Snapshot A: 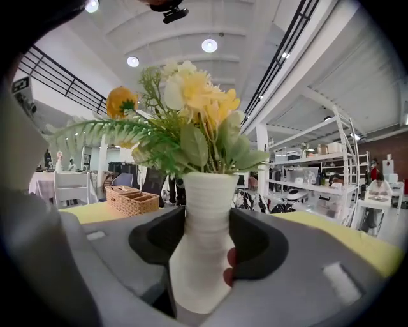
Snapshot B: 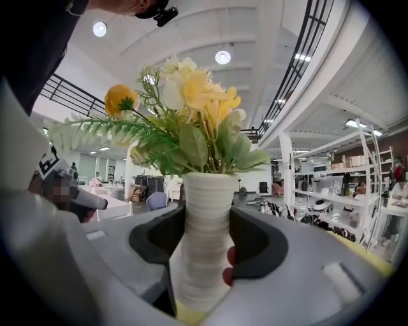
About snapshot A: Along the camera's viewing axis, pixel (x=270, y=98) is 1.78 m out.
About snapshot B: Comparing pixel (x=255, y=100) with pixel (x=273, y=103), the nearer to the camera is pixel (x=273, y=103).
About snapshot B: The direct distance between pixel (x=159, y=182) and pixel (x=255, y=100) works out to 6.19 m.
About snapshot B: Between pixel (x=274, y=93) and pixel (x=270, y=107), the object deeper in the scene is pixel (x=274, y=93).
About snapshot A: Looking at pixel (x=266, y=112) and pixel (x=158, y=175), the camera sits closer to pixel (x=158, y=175).
